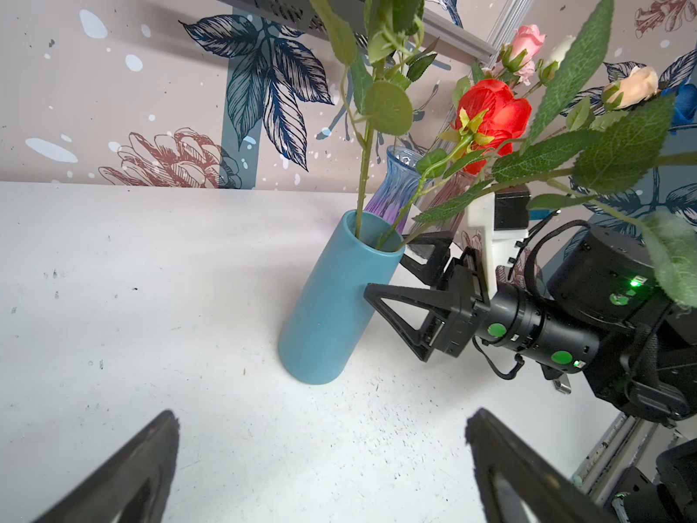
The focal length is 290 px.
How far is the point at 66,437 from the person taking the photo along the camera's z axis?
258mm

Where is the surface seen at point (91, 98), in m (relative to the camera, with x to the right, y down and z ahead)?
(-0.426, -0.252, 0.443)

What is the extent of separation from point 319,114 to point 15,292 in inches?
24.18

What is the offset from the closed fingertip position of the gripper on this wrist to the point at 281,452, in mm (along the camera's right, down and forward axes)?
(-67, 149, 231)

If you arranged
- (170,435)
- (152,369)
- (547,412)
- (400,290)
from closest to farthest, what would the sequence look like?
(170,435)
(400,290)
(152,369)
(547,412)

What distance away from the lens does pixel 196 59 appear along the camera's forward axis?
0.493 m

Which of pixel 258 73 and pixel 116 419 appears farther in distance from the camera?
pixel 258 73

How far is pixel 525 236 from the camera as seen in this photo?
26.0 centimetres

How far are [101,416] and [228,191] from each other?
0.473m

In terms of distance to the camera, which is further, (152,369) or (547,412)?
(547,412)

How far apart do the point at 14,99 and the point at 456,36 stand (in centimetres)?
85.3

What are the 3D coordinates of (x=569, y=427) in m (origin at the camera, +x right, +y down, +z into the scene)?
(0.364, 0.257, 0.530)

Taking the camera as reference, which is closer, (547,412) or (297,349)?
(297,349)

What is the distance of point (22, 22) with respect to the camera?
356 mm

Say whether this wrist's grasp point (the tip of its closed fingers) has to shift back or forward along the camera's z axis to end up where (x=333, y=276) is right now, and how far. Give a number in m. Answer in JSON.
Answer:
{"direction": "forward", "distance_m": 0.208}

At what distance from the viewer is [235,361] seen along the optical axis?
0.376 metres

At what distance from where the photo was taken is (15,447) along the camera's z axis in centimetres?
23.9

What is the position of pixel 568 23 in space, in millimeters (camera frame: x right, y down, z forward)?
(480, -489, 681)

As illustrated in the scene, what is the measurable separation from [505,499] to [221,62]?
653 mm

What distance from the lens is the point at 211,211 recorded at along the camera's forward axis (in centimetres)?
57.3

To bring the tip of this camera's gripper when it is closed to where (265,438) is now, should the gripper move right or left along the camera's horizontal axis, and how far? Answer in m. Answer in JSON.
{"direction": "left", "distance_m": 0.085}

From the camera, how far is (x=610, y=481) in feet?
1.568

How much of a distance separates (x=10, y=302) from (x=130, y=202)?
0.241 metres

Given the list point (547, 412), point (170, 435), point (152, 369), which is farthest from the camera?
point (547, 412)

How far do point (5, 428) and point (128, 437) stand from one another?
0.103 metres

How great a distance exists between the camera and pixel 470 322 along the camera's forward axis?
10.41 inches

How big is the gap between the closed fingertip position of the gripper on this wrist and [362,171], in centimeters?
18.8
